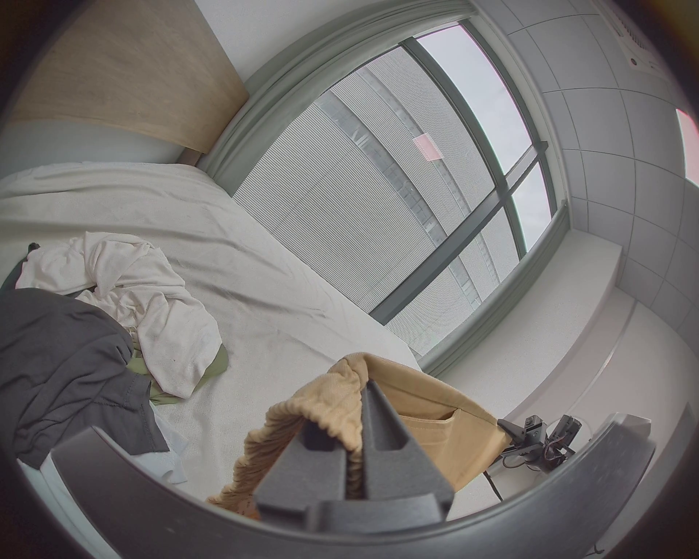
(1) Depth of the surface at (466,255) from the viewer, in metres?
Solution: From where the picture was taken, the surface at (466,255) is about 1.41 m away.
(2) Check if the surface at (260,211) is closer to camera than the surface at (382,240).
Solution: Yes
(3) So how far away from us is the surface at (447,281) in this picture, in metres?
Solution: The surface at (447,281) is at a depth of 1.46 m.
